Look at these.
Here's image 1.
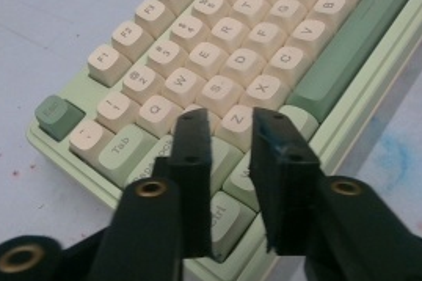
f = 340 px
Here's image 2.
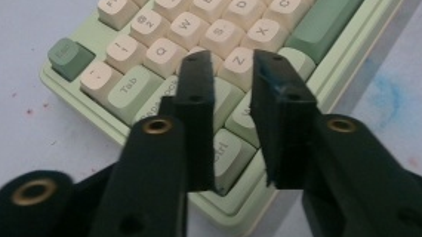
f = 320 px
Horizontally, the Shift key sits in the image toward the left.
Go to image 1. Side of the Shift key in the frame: left.
